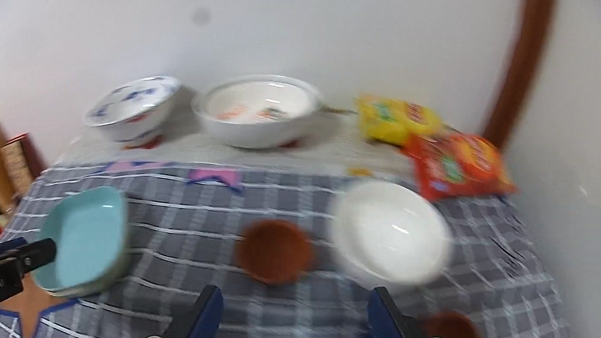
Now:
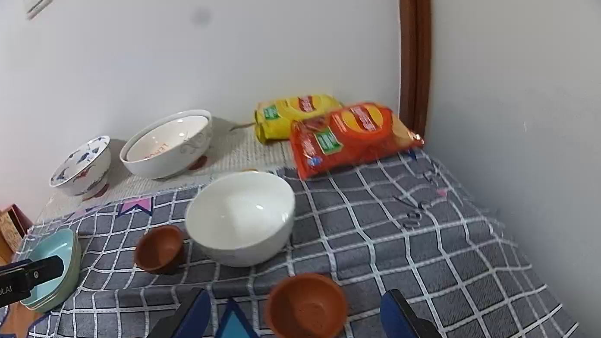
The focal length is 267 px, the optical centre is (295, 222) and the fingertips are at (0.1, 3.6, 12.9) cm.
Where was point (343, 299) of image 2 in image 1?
out of view
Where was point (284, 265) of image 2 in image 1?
[426, 300]
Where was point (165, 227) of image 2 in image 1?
[274, 220]
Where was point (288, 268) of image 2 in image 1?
[429, 304]
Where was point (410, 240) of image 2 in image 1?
[516, 290]
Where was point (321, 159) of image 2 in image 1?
[447, 186]
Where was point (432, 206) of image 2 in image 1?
[524, 258]
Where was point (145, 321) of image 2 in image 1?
out of view
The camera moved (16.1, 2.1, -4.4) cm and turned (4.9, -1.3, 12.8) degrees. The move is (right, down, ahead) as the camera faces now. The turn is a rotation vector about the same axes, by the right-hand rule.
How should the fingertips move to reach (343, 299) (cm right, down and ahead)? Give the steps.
Match in image 1: out of view, so can't triangulate
Depth by eye ≈ 22.4 cm
Right of the camera ≈ 4.2 cm
Down from the camera ≈ 6.7 cm
Offset = (right, down, depth) - fingertips = (4.2, 6.7, 22.4) - (0.1, 3.6, 12.9) = (4.1, 3.1, 9.5) cm
If I closed now, would that point be between the fingertips? no
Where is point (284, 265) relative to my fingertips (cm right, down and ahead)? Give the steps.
Match in image 1: (426, 300)
Lens distortion: too large to triangulate
Depth by eye ≈ 26.9 cm
Right of the camera = (x - centre x) × depth / focal length = (284 - 295) × 26.9 / 267 = -1.1 cm
Down from the camera = (y - centre y) × depth / focal length = (265 - 222) × 26.9 / 267 = 4.3 cm
Offset = (right, down, depth) - fingertips = (-1.1, 4.3, 26.9) - (0.1, 3.6, 12.9) = (-1.2, 0.7, 14.0) cm
If I closed now, would that point be between the fingertips? no
